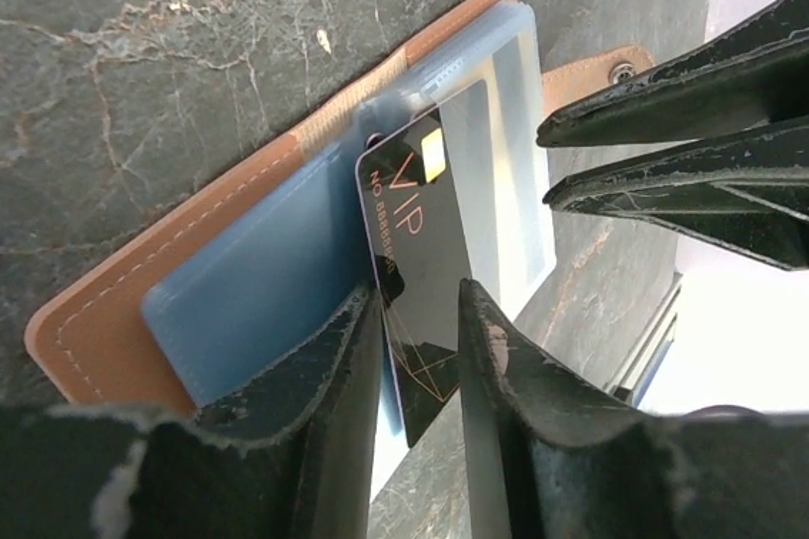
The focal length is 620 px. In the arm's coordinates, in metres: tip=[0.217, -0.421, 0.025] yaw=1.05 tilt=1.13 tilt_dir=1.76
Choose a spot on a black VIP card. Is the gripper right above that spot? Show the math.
Black VIP card: at (404, 173)
Where the gripper would land: (408, 293)
Gap right in the picture ~ -0.002 m
Gap up in the picture ~ 0.030 m
Picture right, in the arm's axes = (cos(yaw), sin(yaw)) = (cos(1.05), sin(1.05)) = (0.498, 0.867)
Picture up, in the arm's axes = (-sin(yaw), cos(yaw)) = (-0.867, 0.498)
Move = gap right * picture right + gap up * picture up = -0.002 * (0.498, 0.867) + 0.030 * (-0.867, 0.498) = (-0.027, 0.013) m
Goal = tip + move = (0.217, -0.421) + (-0.027, 0.013) = (0.190, -0.408) m
Distance to move = sqrt((-0.027)**2 + 0.013**2) = 0.030 m
Lined up (within 0.02 m)? 0.030 >= 0.02, so no
